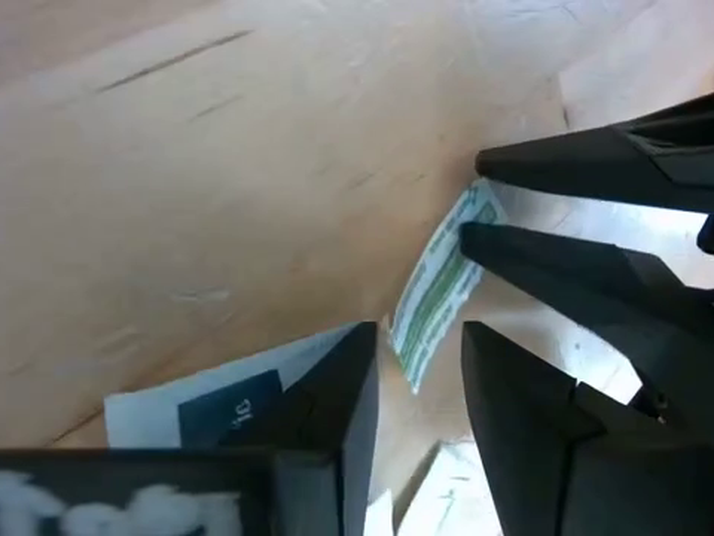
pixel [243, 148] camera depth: 82 millimeters
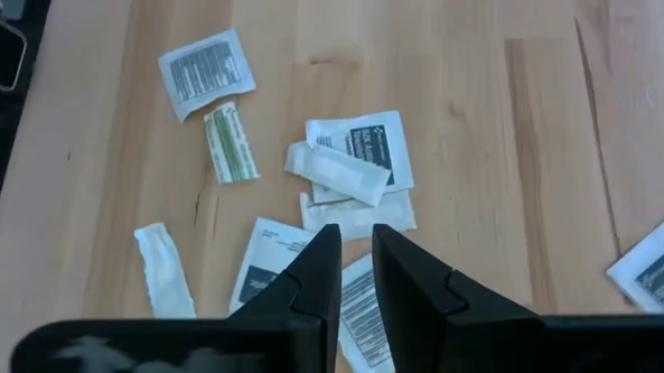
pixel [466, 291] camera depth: 66 millimeters
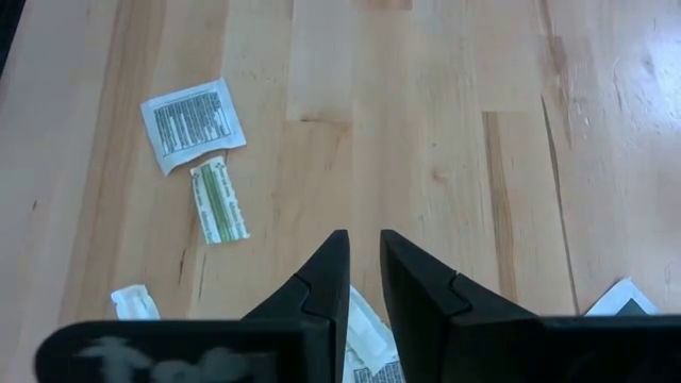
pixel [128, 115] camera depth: 220 millimeters
